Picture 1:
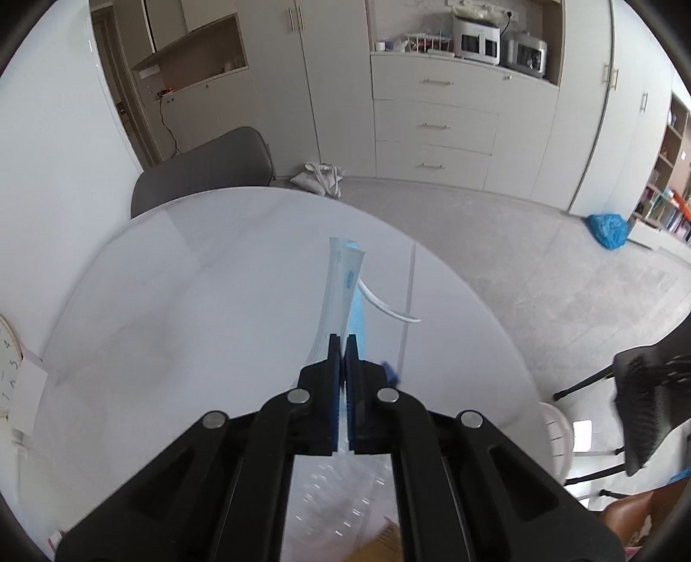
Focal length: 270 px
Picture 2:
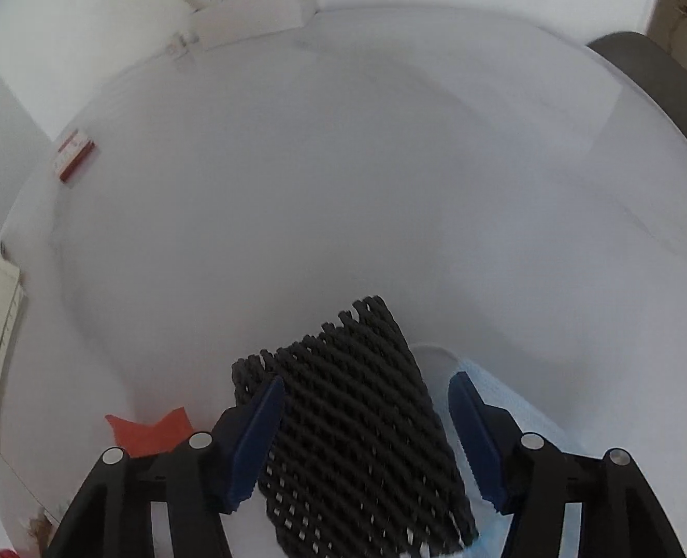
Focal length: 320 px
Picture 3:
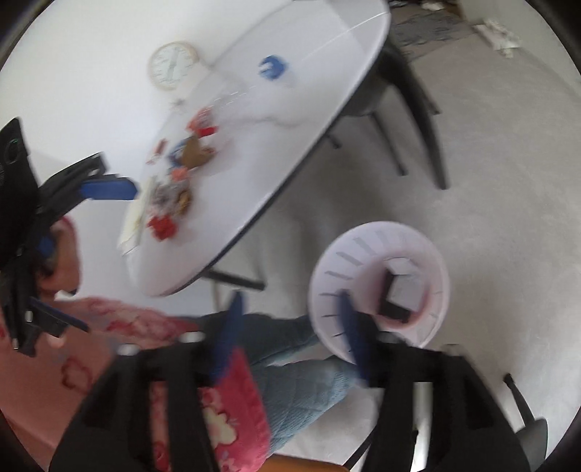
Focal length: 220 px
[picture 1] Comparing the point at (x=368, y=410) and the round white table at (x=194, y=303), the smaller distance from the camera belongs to the point at (x=368, y=410).
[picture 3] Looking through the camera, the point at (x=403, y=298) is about 19.4 in away.
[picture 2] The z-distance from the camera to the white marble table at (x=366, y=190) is 8.9 in.
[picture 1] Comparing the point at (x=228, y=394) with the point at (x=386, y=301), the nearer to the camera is the point at (x=228, y=394).
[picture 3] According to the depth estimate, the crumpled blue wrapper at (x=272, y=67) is 11.4 in from the camera.
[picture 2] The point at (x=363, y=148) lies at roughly 9.6 in from the camera.
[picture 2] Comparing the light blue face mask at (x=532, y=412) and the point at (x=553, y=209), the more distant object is the point at (x=553, y=209).
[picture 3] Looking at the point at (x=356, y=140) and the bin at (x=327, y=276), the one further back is the point at (x=356, y=140).
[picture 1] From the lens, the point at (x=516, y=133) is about 47.2 in away.
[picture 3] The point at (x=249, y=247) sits 55.1 in from the camera.
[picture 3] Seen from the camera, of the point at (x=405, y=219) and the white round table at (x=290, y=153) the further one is the point at (x=405, y=219).
